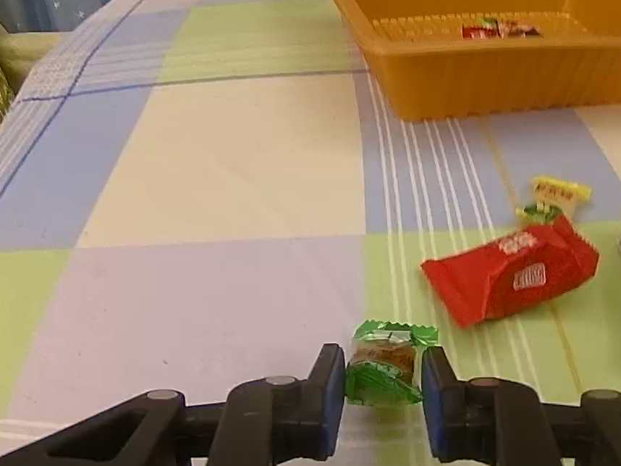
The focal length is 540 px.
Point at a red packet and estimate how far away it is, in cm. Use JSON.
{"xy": [509, 274], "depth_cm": 20.4}
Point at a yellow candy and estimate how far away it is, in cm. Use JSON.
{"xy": [555, 194], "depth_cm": 25.7}
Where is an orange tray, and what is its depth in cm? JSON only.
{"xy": [543, 79], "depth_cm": 31.6}
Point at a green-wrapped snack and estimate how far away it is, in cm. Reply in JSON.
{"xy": [389, 362], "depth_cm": 15.7}
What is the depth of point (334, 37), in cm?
42.4
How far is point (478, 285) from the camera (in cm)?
20.4
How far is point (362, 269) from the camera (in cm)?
23.4
